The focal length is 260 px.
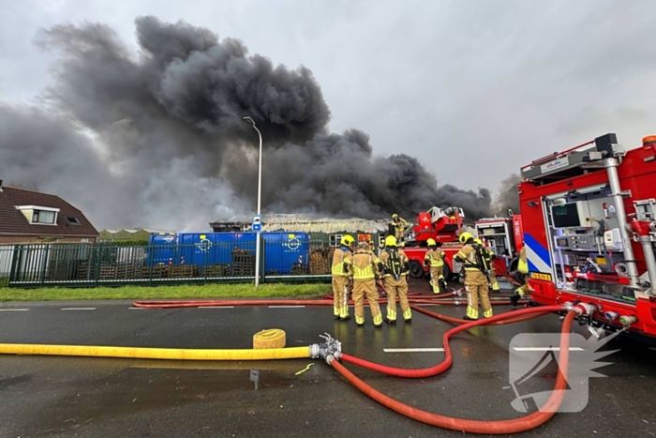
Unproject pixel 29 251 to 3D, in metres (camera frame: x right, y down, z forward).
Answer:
(-11.46, 1.26, 10.16)

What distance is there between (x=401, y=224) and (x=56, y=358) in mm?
10280

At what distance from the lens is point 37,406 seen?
268 cm

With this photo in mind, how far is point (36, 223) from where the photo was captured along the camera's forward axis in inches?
781

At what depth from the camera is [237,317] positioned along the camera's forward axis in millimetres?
5910

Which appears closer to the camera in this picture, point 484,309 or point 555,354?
point 555,354

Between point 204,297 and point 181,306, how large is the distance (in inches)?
38.9

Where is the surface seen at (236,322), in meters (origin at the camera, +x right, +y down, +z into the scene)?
(-1.91, 2.15, 5.53)

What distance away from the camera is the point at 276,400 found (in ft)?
8.75

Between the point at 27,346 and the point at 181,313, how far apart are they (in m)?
2.58

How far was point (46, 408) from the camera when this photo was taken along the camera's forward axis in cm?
265

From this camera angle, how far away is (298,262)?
1092 centimetres

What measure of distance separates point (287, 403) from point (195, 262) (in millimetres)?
9827

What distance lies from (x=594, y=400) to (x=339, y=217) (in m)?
39.9

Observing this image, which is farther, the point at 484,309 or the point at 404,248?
the point at 404,248

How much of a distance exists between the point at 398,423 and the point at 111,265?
38.9 feet

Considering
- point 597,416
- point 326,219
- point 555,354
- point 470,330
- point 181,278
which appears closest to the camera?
point 597,416

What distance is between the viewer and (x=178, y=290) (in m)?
8.95

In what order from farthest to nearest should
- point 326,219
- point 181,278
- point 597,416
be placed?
point 326,219 → point 181,278 → point 597,416

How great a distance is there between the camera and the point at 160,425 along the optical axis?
2.33 metres

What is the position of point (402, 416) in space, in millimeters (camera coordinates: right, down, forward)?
(662, 1757, 2352)

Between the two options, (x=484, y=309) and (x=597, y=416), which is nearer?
(x=597, y=416)

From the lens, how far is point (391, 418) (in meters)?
2.34
